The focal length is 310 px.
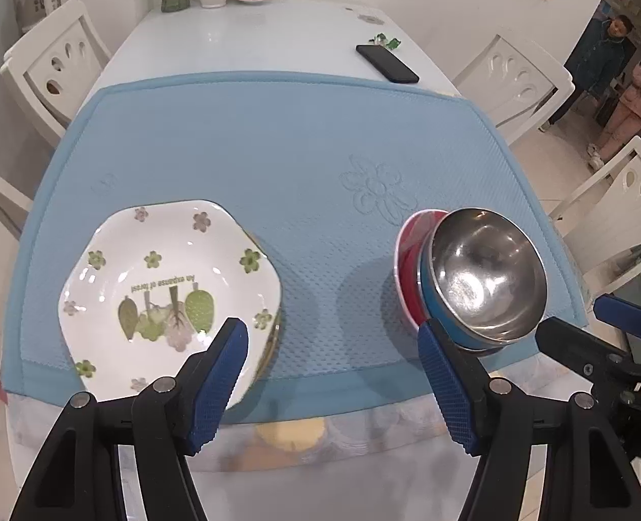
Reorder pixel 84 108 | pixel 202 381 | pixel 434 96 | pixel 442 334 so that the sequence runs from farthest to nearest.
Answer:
pixel 434 96, pixel 84 108, pixel 442 334, pixel 202 381

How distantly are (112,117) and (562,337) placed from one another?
1.801 feet

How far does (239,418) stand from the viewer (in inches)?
8.84

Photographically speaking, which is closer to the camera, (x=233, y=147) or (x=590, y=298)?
(x=233, y=147)

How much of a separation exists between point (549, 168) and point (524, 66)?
1.718m

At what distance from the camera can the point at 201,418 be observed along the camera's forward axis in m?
0.072

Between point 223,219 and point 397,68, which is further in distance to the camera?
point 397,68

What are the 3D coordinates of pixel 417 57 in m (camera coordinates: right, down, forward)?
(0.238, -0.498, 0.621)

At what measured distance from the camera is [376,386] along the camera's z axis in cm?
25.6

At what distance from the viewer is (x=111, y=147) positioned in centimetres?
32.8

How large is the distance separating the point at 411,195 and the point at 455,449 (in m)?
0.295

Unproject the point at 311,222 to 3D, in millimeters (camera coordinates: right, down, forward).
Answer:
(-10, -40, 325)

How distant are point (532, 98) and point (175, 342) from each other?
3.057 ft

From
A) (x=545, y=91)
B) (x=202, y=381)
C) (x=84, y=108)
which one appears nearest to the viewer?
(x=202, y=381)

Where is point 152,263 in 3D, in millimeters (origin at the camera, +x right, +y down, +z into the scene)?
(-151, 5, 251)

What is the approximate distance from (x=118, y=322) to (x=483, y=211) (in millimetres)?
324

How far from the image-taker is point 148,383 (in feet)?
0.664

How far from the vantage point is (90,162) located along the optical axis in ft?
1.024

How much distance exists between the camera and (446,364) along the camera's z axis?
0.289ft

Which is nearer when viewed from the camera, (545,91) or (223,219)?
(223,219)

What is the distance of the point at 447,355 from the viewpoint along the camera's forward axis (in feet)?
0.298

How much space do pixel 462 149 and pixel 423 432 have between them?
0.409m

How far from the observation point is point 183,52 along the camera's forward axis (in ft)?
1.578
